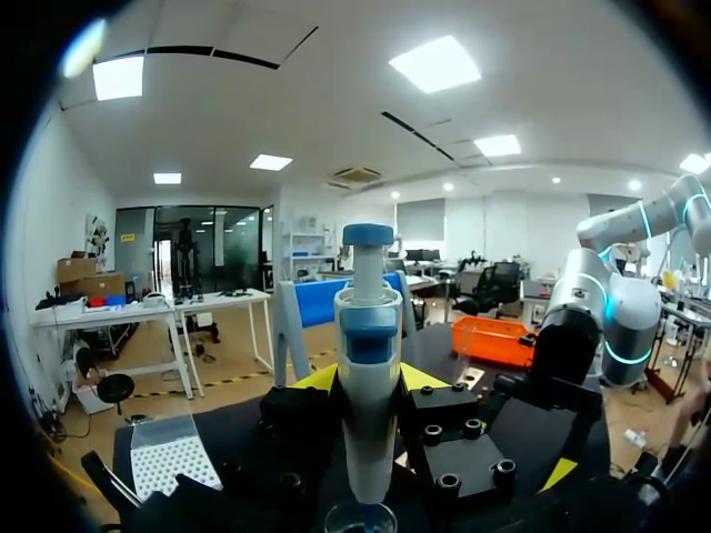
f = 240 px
Question: Work out how far the surface at 437,119 is from the camera's viewpoint.
Answer: About 2.18 metres.

Question: If I'm looking through this camera, how far away is the pipette located at 367,412?
Answer: About 0.08 metres.

Question: How far is the surface at 196,167 away from the pipette located at 367,412?
Answer: About 4.48 metres.

Question: The surface at 271,101: more than 0.7 metres from the lens or not? Answer yes or no.
Answer: Yes.

Question: Which is nearer to the camera, would you say: the surface at 331,84 or the surface at 364,132?
Answer: The surface at 331,84.

